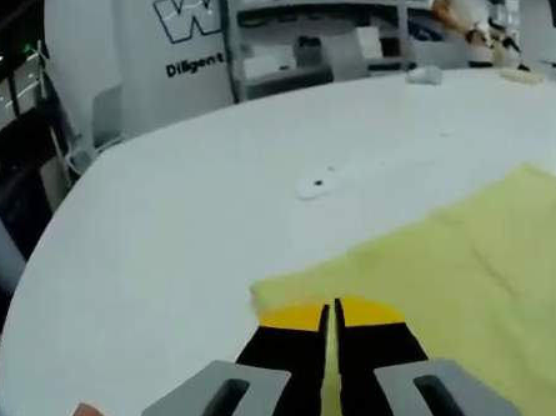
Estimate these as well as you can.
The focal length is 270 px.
1. Does the white round-edged tabletop at (213,216) appear closer to the camera than the flat pale-yellow cloth garment at (512,266) in this picture?
A. No
B. Yes
A
2. From this vantage point, how far off is the point at (188,336)?
A. 36.3 cm
B. 17.1 cm
B
3. Can you tell if the point at (390,184) is more than 14 cm away from the camera?
A. No
B. Yes
B
